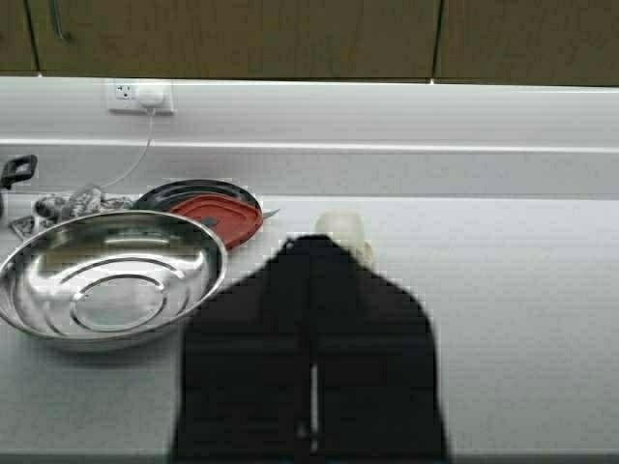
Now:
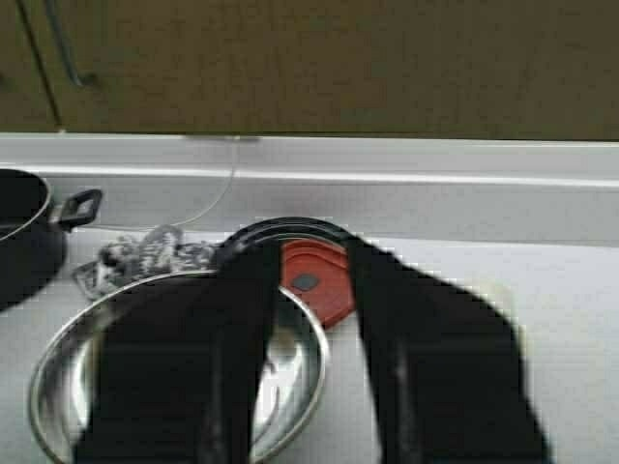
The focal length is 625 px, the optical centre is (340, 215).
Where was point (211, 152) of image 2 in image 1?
[131, 125]
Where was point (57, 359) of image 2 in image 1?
[14, 270]
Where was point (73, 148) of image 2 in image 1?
[9, 123]
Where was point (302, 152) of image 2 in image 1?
[206, 125]
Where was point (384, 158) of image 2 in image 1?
[271, 129]
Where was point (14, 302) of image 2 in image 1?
out of view
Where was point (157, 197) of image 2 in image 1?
[83, 164]
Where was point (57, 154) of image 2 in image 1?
out of view
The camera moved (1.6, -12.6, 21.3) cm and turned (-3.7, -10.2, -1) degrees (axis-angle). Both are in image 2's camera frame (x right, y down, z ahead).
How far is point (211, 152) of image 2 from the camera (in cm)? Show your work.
In image 1: (131, 125)
Lens distortion: small
Corrected for the turn = (131, 125) rotated by (3.7, 10.2, 1) degrees = (249, 85)
Parallax in y = 85 - 152 = -67 px
Pixels from centre = 85 - 215 = -130 px
Depth = (focal length * move down - pixels from centre * move ahead) / parallax = (625 * (-12.6) - (-130) * 21.3) / (-67) = (-7875 - (-2769)) / (-67) = -5106 / (-67) = 76.2 cm
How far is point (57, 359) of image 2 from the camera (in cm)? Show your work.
In image 1: (14, 270)
Lens distortion: small
Corrected for the turn = (14, 270) rotated by (3.7, 10.2, 1) degrees = (145, 223)
Parallax in y = 223 - 359 = -136 px
Pixels from centre = 223 - 215 = 8 px
Depth = (focal length * move down - pixels from centre * move ahead) / parallax = (625 * (-12.6) - 8 * 21.3) / (-136) = (-7875 - 170.4) / (-136) = -8045.4 / (-136) = 59.2 cm
